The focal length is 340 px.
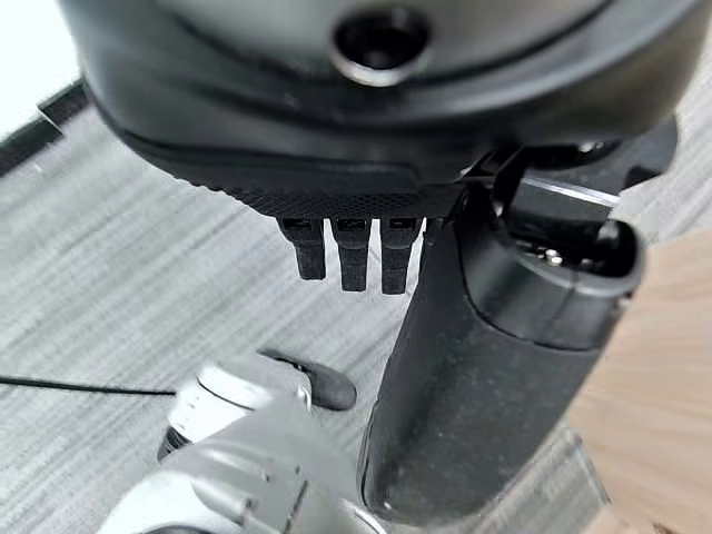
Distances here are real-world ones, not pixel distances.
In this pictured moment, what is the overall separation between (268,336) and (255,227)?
7.63 inches

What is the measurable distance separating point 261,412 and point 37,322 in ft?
1.78

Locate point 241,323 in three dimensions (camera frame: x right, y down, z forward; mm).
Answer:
(-221, 75, 575)

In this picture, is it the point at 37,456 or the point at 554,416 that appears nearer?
the point at 554,416

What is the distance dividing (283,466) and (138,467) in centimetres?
49.4

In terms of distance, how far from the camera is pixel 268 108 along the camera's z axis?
4.8 centimetres

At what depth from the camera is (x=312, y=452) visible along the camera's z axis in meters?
0.22

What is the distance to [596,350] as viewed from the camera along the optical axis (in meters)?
0.06

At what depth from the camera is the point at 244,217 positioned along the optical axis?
1.977 feet

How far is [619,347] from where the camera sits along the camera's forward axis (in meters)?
0.42

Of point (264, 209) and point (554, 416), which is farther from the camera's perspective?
point (264, 209)

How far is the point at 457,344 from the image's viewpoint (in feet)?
0.20

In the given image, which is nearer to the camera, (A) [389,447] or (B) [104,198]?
(A) [389,447]

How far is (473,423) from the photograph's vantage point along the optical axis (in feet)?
0.23

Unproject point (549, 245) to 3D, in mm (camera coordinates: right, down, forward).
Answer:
(32, -6, 61)

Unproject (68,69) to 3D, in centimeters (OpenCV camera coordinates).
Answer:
(-51.5, -35.5, 56.5)

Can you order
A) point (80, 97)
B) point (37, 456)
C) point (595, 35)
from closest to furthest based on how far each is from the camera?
point (595, 35), point (37, 456), point (80, 97)

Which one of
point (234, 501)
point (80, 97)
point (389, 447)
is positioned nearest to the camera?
point (389, 447)

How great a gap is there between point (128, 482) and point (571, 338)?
2.275ft

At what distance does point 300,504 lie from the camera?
174 mm

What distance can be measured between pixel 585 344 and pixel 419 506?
0.215 feet

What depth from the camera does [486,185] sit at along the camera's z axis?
63 millimetres

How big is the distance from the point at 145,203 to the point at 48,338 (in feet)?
0.87
